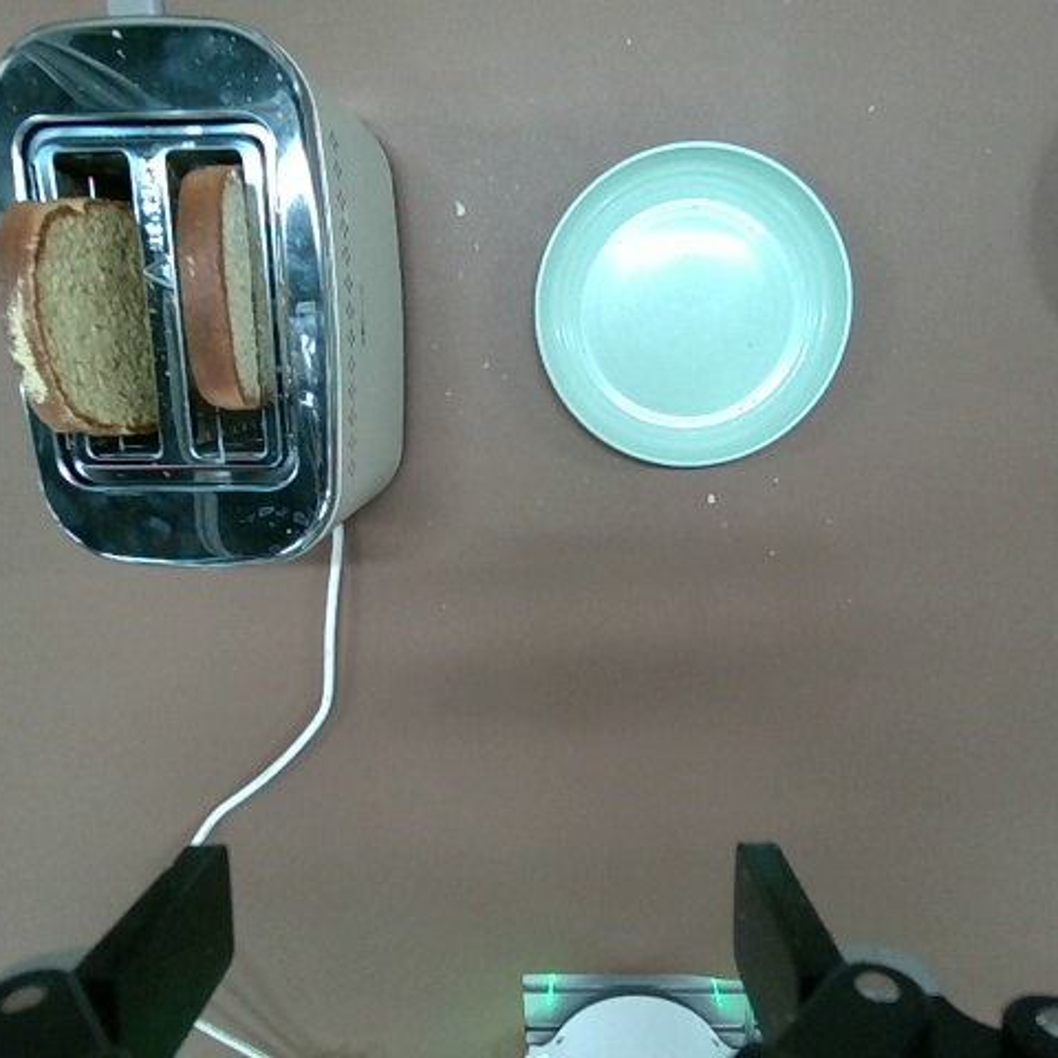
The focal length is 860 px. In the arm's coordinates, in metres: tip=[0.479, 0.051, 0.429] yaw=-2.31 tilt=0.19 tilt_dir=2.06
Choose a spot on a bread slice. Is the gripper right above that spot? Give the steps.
Bread slice: at (71, 287)
Going straight down, the gripper lands at: (564, 462)
Gap right in the picture ≈ -0.207 m
Gap up in the picture ≈ 0.116 m
Picture right, in the arm's axes = (cos(yaw), sin(yaw)) = (cos(-2.31), sin(-2.31)) = (-0.674, -0.739)
Picture up, in the arm's axes = (-sin(yaw), cos(yaw)) = (0.739, -0.674)
Move = gap right * picture right + gap up * picture up = -0.207 * (-0.674, -0.739) + 0.116 * (0.739, -0.674) = (0.225, 0.075) m
Goal = tip + move = (0.479, 0.051) + (0.225, 0.075) = (0.704, 0.126) m
Distance to move = sqrt(0.225^2 + 0.075^2) = 0.237 m
Lined up (within 0.02 m)? 0.237 >= 0.02, so no
